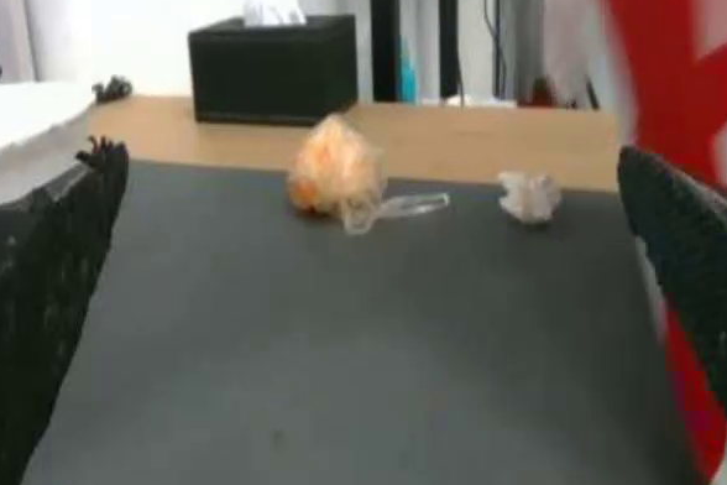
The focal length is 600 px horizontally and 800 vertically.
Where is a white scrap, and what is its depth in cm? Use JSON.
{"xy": [528, 197], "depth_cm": 47.8}
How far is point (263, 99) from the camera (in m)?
0.784
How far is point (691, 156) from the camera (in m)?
0.218
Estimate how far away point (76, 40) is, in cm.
105.4
